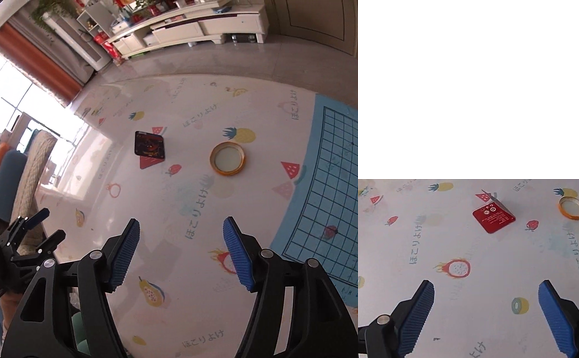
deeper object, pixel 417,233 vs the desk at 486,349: pixel 417,233
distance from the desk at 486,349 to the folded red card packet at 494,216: 0.23 m
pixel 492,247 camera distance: 0.29 m
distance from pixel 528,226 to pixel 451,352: 0.24 m
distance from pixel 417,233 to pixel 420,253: 0.05 m
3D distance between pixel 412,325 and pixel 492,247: 0.23 m
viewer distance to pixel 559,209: 0.31 m
